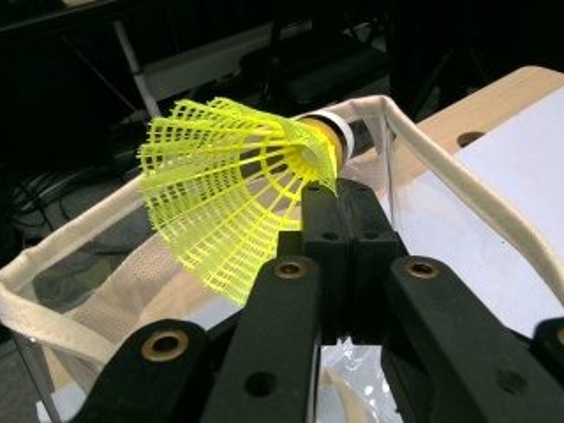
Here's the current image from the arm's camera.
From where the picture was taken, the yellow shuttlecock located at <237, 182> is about 16.6 centimeters away.
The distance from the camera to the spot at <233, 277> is 16.5 centimeters.
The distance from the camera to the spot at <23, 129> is 130.4 centimeters.
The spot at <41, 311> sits 13.3 centimeters from the camera.
